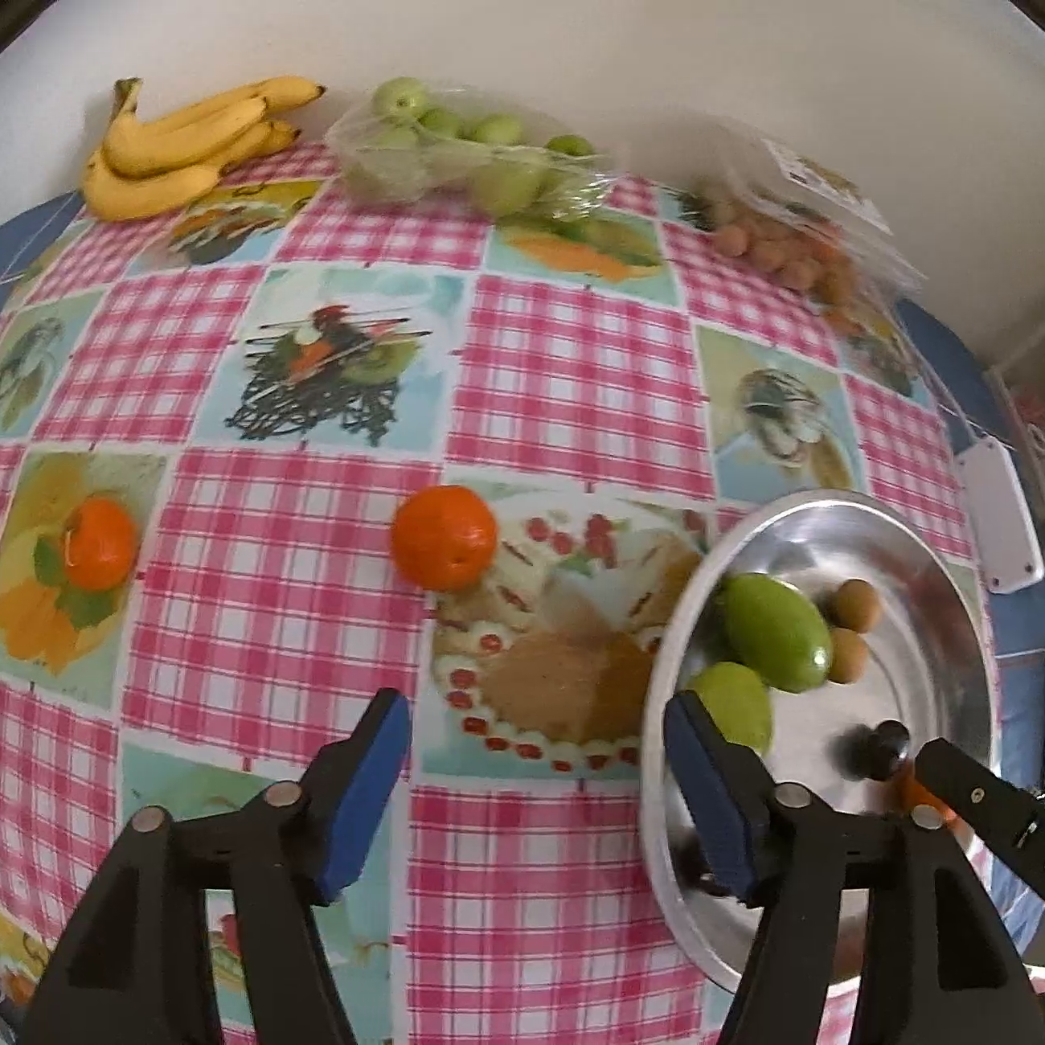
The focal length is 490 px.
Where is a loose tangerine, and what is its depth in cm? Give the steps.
Position in the image: (445, 537)
Edge pixels: (390, 539), (498, 539)
Size in the image = 498 − 390 = 108 px
Real size ≈ 3.6 cm
Distance = focal length × real size / size in the image = 490 × 3.6 / 108 = 16.3 cm
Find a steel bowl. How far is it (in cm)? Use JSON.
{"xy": [912, 616], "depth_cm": 21.0}
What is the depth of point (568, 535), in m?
0.19
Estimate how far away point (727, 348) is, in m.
0.25
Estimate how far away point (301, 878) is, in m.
0.06
